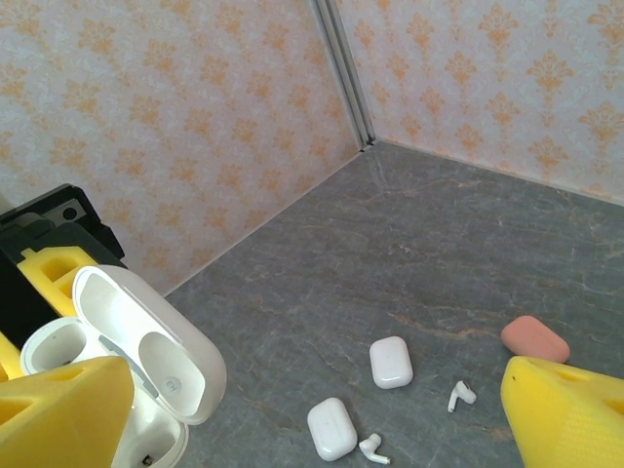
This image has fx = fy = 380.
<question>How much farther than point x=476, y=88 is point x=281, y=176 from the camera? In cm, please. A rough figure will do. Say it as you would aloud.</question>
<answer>Twenty-five centimetres</answer>
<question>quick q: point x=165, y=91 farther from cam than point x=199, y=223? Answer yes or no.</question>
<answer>No</answer>
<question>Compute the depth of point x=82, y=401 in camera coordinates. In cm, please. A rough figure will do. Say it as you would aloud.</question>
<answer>Seven centimetres</answer>
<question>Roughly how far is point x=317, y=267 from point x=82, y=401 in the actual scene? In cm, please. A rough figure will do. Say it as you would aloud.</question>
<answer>Fifty-five centimetres</answer>
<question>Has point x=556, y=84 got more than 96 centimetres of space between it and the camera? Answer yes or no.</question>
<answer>No</answer>
